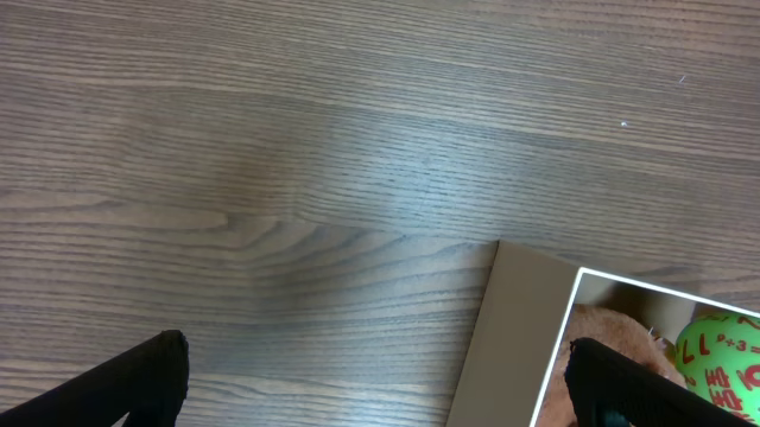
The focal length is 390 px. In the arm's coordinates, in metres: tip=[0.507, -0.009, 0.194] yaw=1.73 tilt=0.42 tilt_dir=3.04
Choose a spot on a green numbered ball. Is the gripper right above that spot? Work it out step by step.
Green numbered ball: pixel (719, 342)
Where the gripper would land: (349, 244)
Error right in the picture ≈ 0.217 m
Error up in the picture ≈ -0.047 m
Picture right, in the arm's axes = (cos(yaw), sin(yaw)) = (cos(1.73), sin(1.73)) = (-0.159, 0.987)
Picture up, in the arm's axes = (-sin(yaw), cos(yaw)) = (-0.987, -0.159)
Move = error right × picture right + error up × picture up = 0.217 × (-0.159, 0.987) + (-0.047) × (-0.987, -0.159) = (0.012, 0.222) m
New position = tip + move = (0.507, -0.009) + (0.012, 0.222) = (0.519, 0.213) m
Distance to move = √(0.012² + 0.222²) = 0.222 m
Lined up (within 0.02 m)? 0.222 ≥ 0.02, so no
